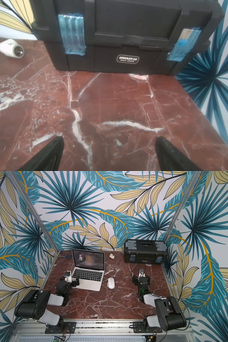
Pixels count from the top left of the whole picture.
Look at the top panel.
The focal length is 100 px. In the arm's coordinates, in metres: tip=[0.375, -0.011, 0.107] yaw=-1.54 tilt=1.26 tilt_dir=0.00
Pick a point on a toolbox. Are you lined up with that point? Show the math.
Toolbox: pixel (122, 37)
Spot straight below the gripper: (103, 162)
Offset right in the image: about 0.026 m
Offset up in the image: about 0.189 m
Image right, in the arm's axes = (cos(yaw), sin(yaw)) = (cos(-1.54), sin(-1.54)) = (0.031, -1.000)
Image up, in the arm's axes = (-sin(yaw), cos(yaw)) = (1.000, 0.031)
Move = offset right * image right + offset up * image up = 0.026 * (0.031, -1.000) + 0.189 * (1.000, 0.031) = (0.190, -0.020) m
New position = tip + move = (0.375, -0.011) + (0.190, -0.020) = (0.565, -0.031) m
Distance to move = sqrt(0.190^2 + (-0.020)^2) = 0.191 m
Lined up (within 0.02 m)? 0.191 >= 0.02, so no
